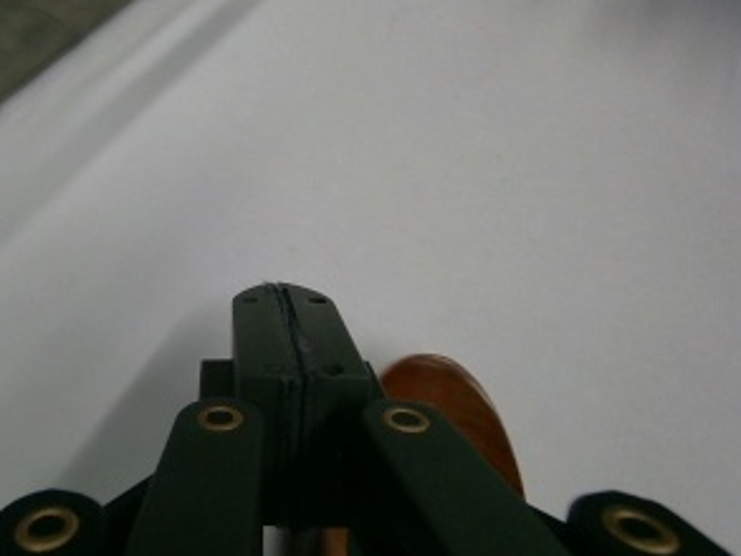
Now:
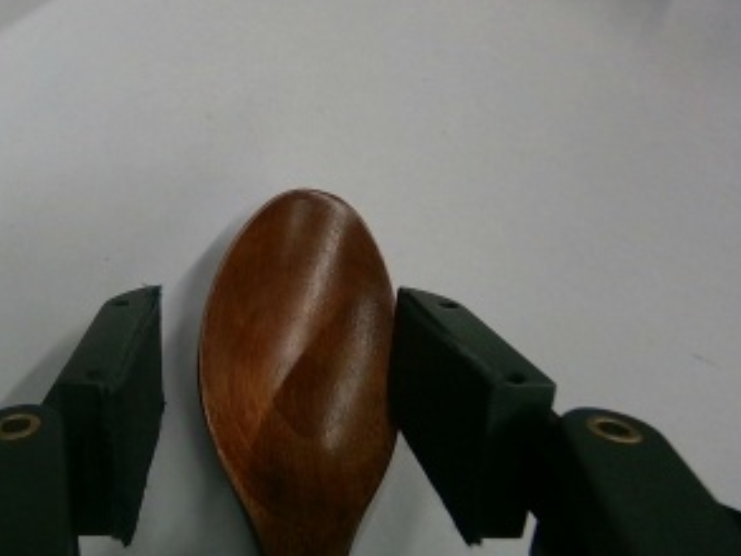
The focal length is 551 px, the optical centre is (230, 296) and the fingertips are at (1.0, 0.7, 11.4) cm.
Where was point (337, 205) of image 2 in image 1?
[456, 370]
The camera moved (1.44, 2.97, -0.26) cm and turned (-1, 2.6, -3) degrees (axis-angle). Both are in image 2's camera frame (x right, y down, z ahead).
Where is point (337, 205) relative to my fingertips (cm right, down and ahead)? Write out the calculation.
In image 1: (456, 370)
Lens distortion: small
Without the rotation = (456, 370) rotated by (1, -2.6, 3) degrees = (423, 370)
Parallax in y = 370 − 205 = 165 px
Pixels from centre = 370 − 296 = 74 px
Depth = (focal length × move down − pixels from centre × move ahead) ÷ parallax = (551 × 2.97 − 74 × (-0.26)) ÷ 165 = (1636.47 − (-19.24)) ÷ 165 = 1655.71 ÷ 165 = 10.0 cm
Right of the camera = (x − centre x) × depth ÷ focal length = (337 − 230) × 10.0 ÷ 551 = 1.9 cm
Down from the camera = (y − centre y) × depth ÷ focal length = (205 − 296) × 10.0 ÷ 551 = -1.7 cm
Offset = (right, down, depth) − fingertips = (1.9, -1.7, 10.0) − (1.0, 0.7, 11.4) = (0.9, -2.4, -1.4) cm
Is that point where the fingertips would close? no
